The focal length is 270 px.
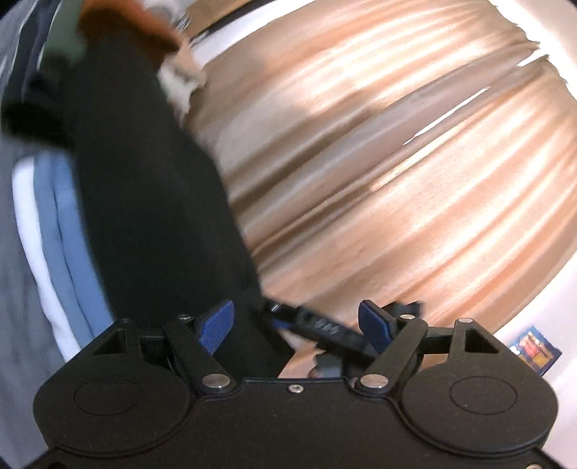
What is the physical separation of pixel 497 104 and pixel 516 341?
105.9cm

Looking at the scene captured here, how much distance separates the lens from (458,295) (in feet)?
2.876

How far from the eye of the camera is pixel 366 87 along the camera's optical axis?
965mm

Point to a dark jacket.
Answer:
(144, 188)

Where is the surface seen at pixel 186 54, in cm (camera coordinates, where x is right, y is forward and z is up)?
(-56.8, 107.3, 95.1)

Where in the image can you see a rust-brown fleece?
(126,21)

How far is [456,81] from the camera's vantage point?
82.0 centimetres

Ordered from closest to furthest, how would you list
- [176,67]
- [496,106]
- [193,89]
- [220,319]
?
[220,319] < [496,106] < [176,67] < [193,89]

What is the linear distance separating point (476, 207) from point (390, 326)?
3.244ft

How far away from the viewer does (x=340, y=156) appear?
2.908ft

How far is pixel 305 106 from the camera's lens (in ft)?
3.369

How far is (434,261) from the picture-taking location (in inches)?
34.74

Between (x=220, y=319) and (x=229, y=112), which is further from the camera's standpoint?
(x=229, y=112)

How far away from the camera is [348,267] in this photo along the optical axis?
0.936 m

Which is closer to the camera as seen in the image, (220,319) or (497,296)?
(220,319)

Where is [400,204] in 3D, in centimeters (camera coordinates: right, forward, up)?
(36.7, 89.7, 12.0)

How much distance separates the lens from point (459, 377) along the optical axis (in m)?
0.054

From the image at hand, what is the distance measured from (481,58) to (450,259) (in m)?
0.971

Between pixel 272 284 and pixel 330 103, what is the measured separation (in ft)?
2.470

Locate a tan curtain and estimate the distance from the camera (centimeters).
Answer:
(396, 162), 89.1 centimeters
